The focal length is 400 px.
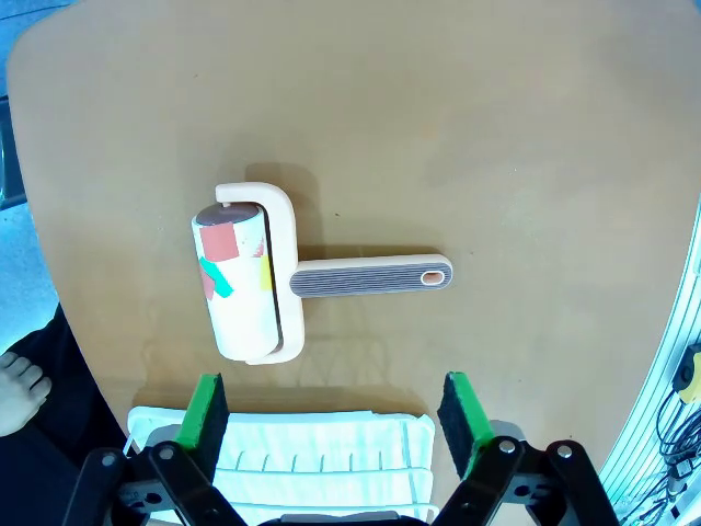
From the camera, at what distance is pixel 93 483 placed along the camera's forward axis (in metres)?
0.080

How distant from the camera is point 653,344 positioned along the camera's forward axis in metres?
0.311

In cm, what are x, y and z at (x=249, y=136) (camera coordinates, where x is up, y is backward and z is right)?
(8.9, -24.7, -6.7)

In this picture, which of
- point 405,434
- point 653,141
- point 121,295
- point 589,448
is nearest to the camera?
point 653,141

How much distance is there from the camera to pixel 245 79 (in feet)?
0.751

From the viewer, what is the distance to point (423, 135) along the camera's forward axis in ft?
0.794

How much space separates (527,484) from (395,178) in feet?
0.672

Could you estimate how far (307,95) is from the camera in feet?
0.766

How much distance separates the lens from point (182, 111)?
238mm

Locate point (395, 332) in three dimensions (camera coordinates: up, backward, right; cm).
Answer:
(-4.9, -31.2, 3.6)

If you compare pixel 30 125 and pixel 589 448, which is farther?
pixel 589 448

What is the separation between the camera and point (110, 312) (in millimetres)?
318

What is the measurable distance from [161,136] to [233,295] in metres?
0.125

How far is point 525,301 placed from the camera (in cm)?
29.5

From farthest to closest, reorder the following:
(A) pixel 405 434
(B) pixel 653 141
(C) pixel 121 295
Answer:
(A) pixel 405 434 > (C) pixel 121 295 > (B) pixel 653 141

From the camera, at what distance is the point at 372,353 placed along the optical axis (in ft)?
1.058

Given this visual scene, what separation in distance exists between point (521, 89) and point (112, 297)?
364 millimetres

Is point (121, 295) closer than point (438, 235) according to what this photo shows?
No

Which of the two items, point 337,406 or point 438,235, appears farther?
point 337,406

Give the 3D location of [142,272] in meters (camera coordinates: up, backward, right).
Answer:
(-0.001, -0.297, -0.171)

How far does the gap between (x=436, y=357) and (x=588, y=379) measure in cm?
16.6

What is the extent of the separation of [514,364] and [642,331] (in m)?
0.138

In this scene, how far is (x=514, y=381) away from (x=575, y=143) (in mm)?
214
